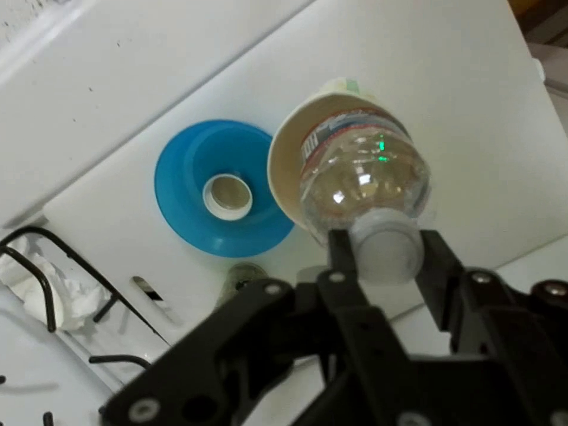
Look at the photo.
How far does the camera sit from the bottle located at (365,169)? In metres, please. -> 0.180 metres
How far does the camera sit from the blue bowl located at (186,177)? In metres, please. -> 0.388 metres
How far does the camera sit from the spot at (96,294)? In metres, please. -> 0.487 metres
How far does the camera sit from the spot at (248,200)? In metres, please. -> 0.398 metres
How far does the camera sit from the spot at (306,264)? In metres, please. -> 0.428 metres
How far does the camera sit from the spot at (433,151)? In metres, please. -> 0.369 metres
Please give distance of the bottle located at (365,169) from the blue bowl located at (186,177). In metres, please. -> 0.240 metres
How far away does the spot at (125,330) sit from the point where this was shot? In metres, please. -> 0.521 metres
